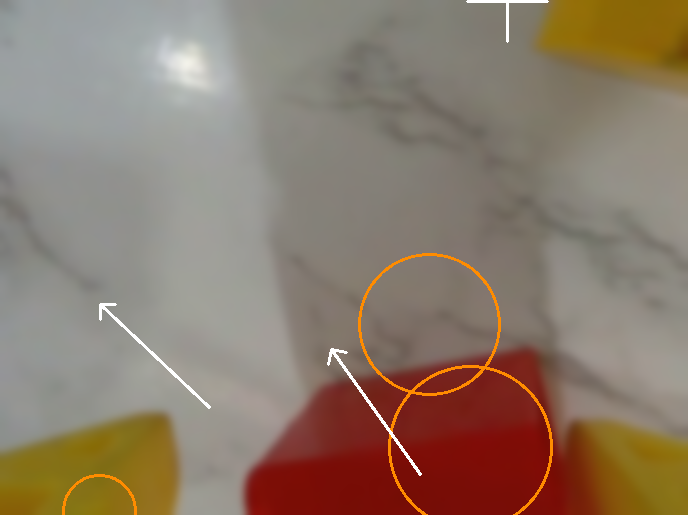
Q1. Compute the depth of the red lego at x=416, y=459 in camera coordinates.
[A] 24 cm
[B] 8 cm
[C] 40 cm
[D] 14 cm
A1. [B]

